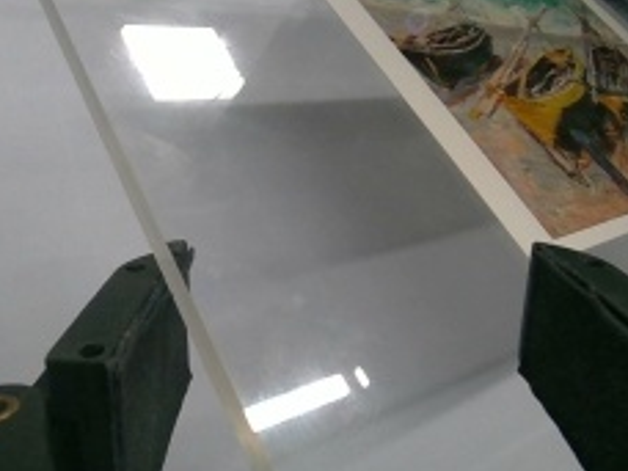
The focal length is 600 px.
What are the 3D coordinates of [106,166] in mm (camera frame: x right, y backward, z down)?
(-65, -185, -21)

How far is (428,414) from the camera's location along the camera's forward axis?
0.176m

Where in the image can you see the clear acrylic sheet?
(301, 243)

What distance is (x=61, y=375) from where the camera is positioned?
0.215 ft

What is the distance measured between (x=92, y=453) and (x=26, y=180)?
125 mm

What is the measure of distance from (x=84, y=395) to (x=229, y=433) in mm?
82

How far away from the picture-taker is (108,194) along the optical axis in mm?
178

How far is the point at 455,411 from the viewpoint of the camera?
0.181m

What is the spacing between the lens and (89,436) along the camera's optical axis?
0.065 metres

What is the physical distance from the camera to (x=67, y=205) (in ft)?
0.554

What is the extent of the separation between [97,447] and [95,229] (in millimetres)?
113

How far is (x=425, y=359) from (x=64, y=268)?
11.0 centimetres

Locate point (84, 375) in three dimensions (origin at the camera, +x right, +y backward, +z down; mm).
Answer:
(-26, -65, 16)

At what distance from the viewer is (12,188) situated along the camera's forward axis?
16.4 centimetres

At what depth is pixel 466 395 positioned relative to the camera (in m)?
0.186
